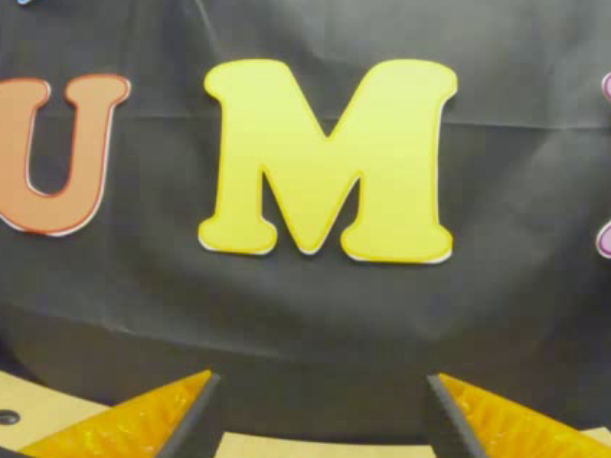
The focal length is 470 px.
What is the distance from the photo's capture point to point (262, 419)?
0.671 meters

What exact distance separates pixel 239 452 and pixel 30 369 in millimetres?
432

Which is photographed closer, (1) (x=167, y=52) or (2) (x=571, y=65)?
(2) (x=571, y=65)

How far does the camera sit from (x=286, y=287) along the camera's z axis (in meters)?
0.630

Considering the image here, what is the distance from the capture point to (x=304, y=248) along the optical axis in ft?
2.041

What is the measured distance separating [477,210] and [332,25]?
360mm

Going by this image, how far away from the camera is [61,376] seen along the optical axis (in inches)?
28.03

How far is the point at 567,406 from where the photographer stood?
1.974ft

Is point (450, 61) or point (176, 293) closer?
point (450, 61)

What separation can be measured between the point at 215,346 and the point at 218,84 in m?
0.433

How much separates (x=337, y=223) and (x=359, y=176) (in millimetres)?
77

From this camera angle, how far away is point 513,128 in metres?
0.565

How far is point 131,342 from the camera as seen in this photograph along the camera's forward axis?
67.6cm

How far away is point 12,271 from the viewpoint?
69.4 centimetres

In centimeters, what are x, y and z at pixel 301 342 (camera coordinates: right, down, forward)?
(-0.6, 18.2, 63.6)

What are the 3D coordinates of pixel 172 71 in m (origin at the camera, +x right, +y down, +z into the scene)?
(-0.206, -0.267, 0.643)

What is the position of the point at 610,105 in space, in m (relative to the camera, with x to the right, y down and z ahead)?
(0.434, -0.187, 0.530)

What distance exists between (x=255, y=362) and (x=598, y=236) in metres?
0.527

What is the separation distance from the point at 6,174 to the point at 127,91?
28.8 cm

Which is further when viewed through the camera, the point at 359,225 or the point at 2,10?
the point at 2,10

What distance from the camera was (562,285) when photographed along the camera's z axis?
56.7cm
